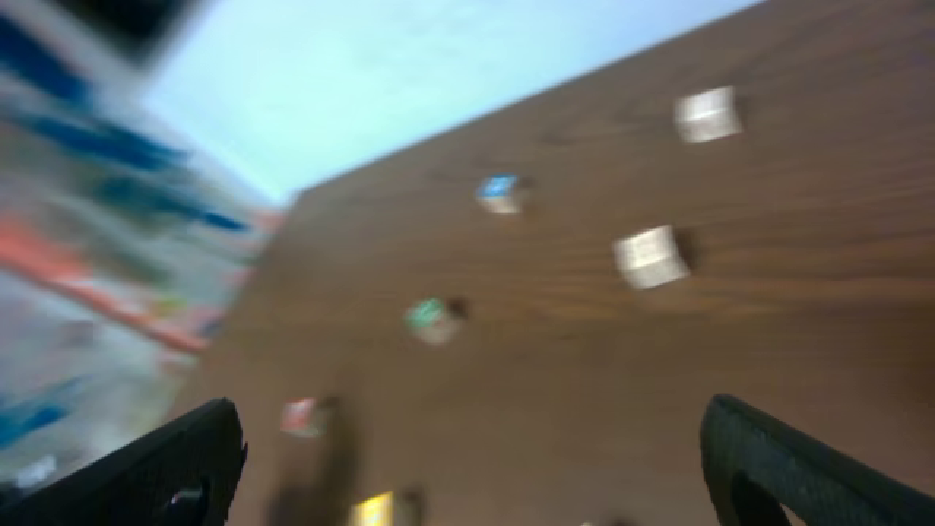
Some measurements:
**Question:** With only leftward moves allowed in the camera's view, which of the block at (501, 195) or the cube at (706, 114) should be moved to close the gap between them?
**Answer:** the cube

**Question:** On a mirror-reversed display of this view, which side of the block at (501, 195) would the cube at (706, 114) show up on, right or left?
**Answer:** left

